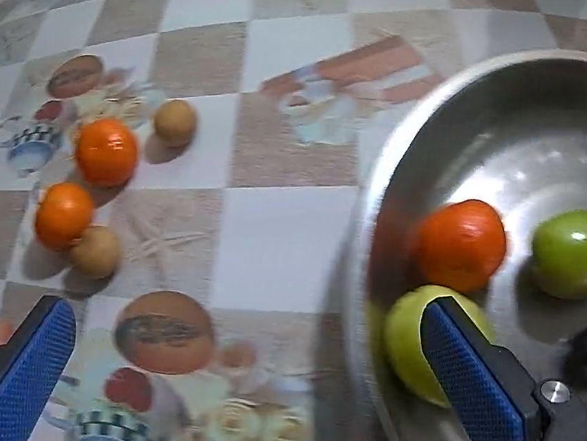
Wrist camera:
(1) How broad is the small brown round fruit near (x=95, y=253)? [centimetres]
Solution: Close to 2.3 centimetres.
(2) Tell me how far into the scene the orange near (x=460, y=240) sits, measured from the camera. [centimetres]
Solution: It's about 14.3 centimetres away.
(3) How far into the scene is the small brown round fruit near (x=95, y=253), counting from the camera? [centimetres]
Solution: 19.8 centimetres.
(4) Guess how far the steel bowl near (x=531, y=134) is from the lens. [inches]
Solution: Roughly 7.3 inches from the viewpoint.
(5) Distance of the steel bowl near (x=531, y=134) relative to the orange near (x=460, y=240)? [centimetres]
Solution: Close to 9.1 centimetres.
